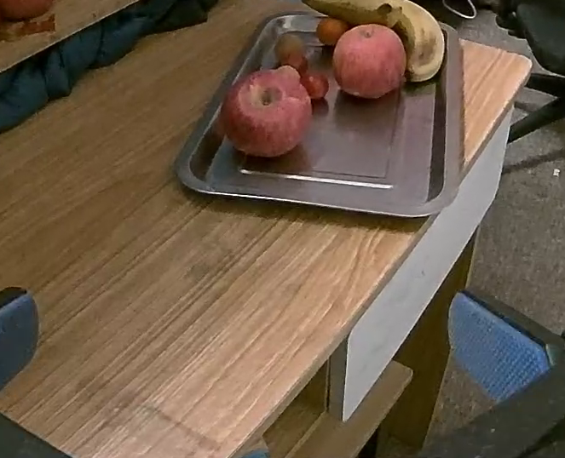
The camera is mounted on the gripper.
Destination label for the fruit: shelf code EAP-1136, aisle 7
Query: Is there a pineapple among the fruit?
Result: No, there isn't.
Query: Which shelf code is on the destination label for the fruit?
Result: EAP-1136
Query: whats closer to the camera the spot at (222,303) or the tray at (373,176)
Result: the spot at (222,303)
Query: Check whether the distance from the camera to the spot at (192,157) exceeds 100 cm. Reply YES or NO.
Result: NO
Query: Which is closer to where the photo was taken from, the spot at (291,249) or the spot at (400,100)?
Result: the spot at (291,249)
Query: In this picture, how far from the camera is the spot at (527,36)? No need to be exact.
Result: 132 cm
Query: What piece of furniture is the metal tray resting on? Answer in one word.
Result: Table
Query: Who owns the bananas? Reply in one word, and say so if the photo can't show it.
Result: Unknown
